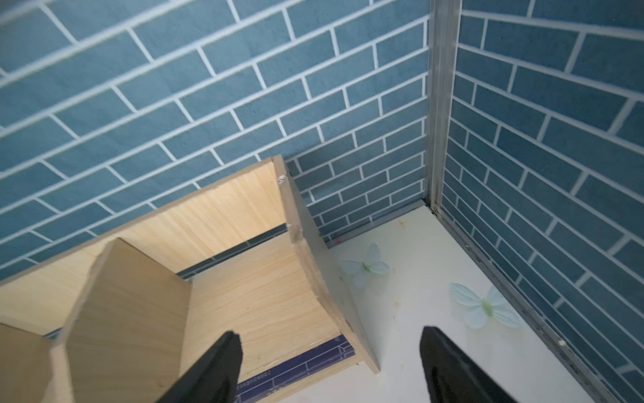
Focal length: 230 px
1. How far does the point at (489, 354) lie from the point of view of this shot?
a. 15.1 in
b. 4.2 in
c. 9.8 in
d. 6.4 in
a
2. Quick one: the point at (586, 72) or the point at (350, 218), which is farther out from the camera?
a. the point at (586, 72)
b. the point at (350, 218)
b
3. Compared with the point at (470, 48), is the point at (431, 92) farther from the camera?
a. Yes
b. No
a
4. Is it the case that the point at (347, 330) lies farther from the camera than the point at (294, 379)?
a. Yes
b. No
b
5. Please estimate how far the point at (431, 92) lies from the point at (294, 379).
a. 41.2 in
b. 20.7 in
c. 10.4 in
b
